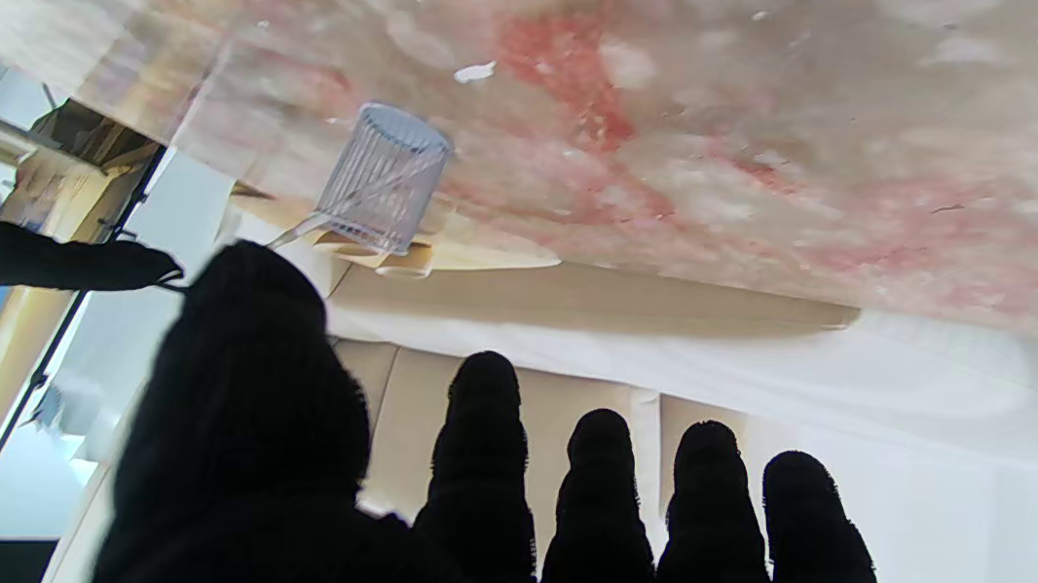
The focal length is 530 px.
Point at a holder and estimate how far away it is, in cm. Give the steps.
Location: (384, 179)
Edges: (340, 159), (429, 199)
Apparent size = √((429 − 340)² + (199 − 159)²) = 98 px
Physical size ≈ 8.0 cm
Distance from the camera = focal length × physical size ÷ apparent size = 530 × 8.0 ÷ 98 = 43.3 cm
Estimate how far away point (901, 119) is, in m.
0.252
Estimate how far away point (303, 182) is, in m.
0.750
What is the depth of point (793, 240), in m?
0.424
